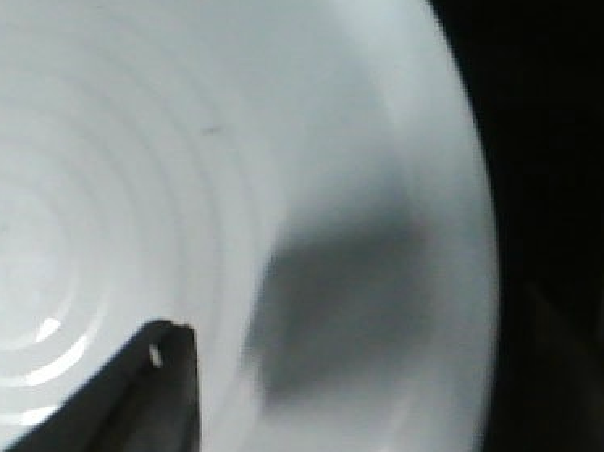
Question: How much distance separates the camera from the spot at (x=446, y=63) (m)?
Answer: The spot at (x=446, y=63) sits about 0.109 metres away.

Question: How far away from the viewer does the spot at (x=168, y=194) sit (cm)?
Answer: Looks like 13.5 centimetres.

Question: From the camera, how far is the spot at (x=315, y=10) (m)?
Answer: Somewhere near 0.116 metres.

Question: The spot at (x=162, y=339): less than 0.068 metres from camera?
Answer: No

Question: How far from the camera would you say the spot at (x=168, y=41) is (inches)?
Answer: About 5.2 inches from the camera.

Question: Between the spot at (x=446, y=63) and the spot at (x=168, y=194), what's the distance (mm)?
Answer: Close to 53 millimetres.

